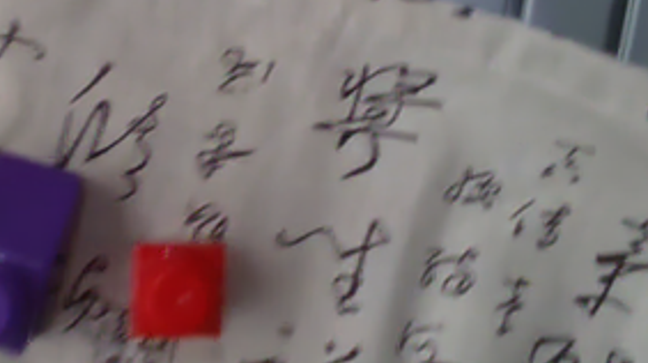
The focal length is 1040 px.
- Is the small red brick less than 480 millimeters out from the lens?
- yes
